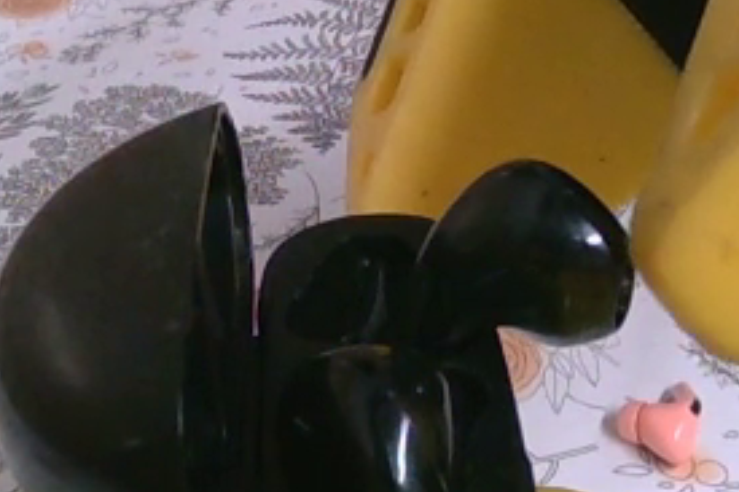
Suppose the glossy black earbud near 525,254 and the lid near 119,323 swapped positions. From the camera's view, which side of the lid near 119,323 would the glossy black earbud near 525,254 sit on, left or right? left
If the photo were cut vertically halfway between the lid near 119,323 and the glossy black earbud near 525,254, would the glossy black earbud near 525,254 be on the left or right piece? right
